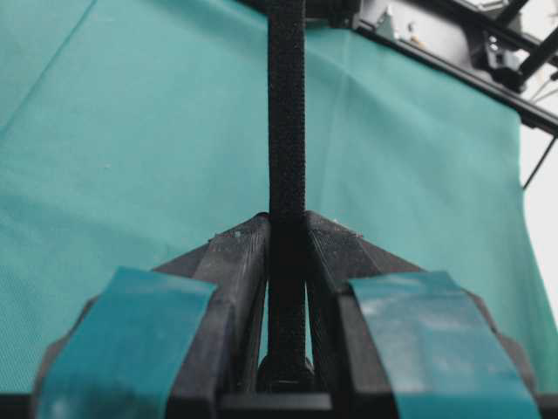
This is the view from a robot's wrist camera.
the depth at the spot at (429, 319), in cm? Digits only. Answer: 8
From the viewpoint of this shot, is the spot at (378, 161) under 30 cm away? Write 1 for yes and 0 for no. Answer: 0
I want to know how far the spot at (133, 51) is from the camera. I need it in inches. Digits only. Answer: 19
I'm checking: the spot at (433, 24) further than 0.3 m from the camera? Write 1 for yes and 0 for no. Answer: 1
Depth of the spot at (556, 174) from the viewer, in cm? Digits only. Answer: 66
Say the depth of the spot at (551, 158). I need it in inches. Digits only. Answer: 27
